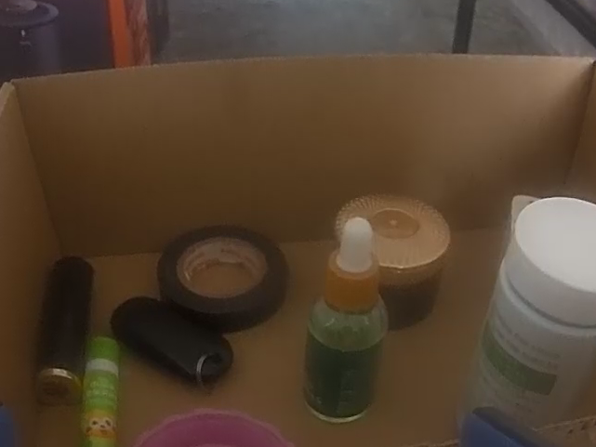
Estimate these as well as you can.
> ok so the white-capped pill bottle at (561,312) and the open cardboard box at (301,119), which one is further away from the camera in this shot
That would be the open cardboard box.
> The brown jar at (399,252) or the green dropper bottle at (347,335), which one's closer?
Going with the green dropper bottle.
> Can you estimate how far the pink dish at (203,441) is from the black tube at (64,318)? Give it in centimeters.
Just about 9.4 cm.
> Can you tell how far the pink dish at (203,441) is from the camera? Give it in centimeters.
Roughly 26.2 cm.
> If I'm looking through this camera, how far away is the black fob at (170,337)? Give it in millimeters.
Depth: 311 mm.
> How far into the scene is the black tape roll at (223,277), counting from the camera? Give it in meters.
The black tape roll at (223,277) sits about 0.345 m away.
